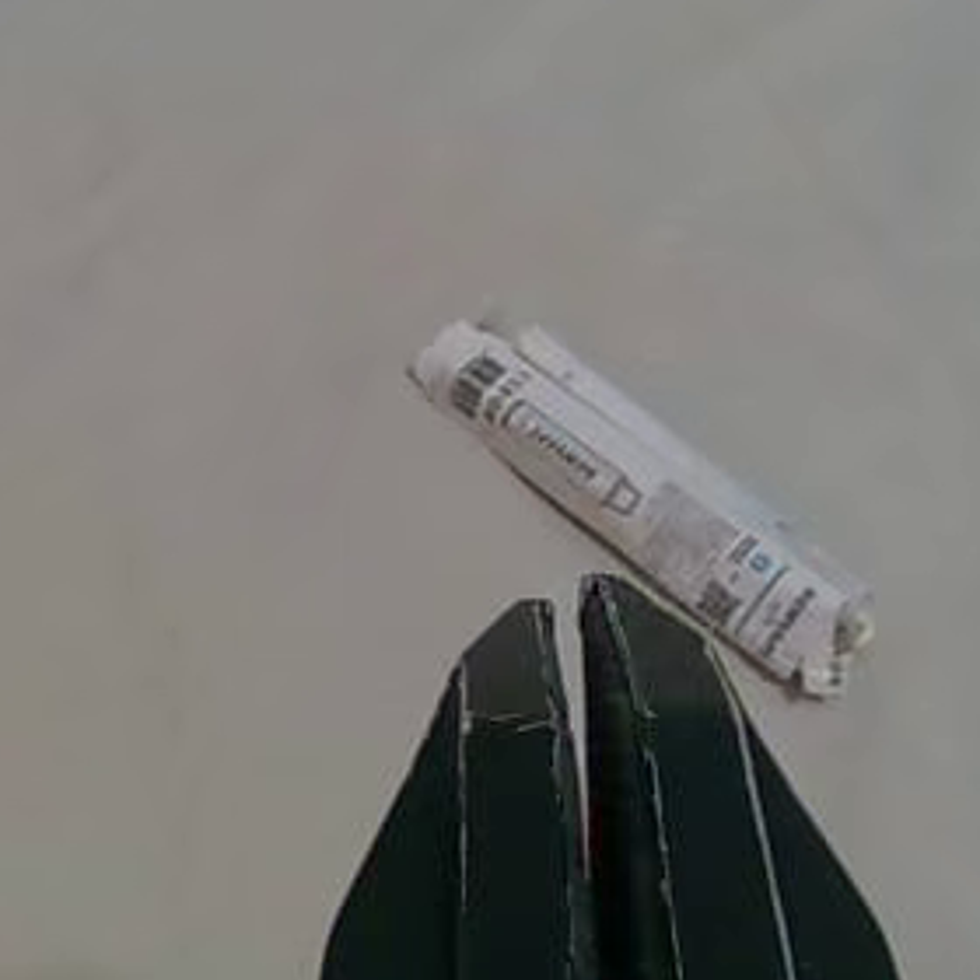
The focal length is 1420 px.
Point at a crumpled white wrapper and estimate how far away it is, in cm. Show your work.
Location: (642, 502)
Opposite edges: (446, 330), (849, 661)
Size in the image = √((849 − 446)² + (661 − 330)²) = 522 px
True size ≈ 14.7 cm
Depth = focal length × true size ÷ size in the image = 1420 × 14.7 ÷ 522 = 40.0 cm
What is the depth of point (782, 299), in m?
0.443
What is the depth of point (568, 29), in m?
0.537
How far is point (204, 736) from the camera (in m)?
0.348
